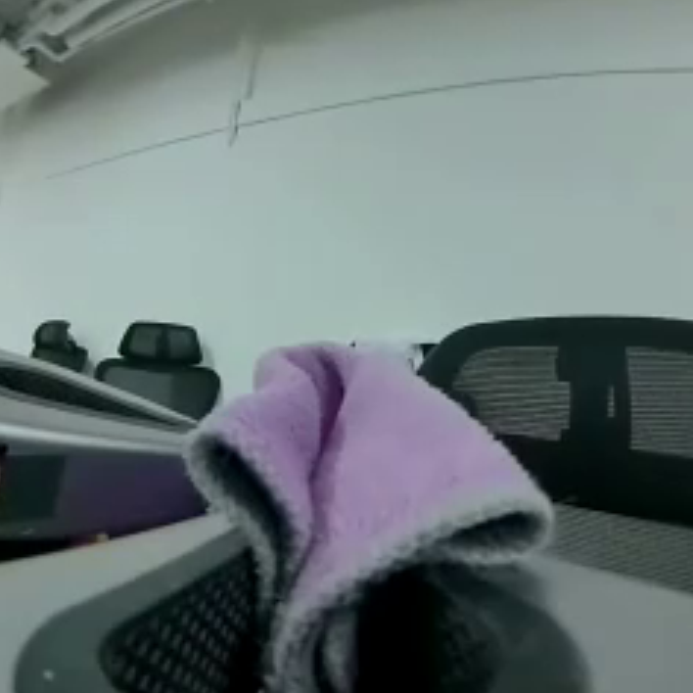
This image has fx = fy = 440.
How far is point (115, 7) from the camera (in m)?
2.00
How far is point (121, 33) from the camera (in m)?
2.74
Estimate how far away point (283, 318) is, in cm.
171.4
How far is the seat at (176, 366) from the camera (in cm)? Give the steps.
Physical size ≈ 44.9 cm
Edges: (122, 344), (220, 384)
Apparent size = √((220 - 122)² + (384 - 344)²) = 106 px
Depth = focal length × physical size / apparent size = 440 × 44.9 / 106 = 186.4 cm
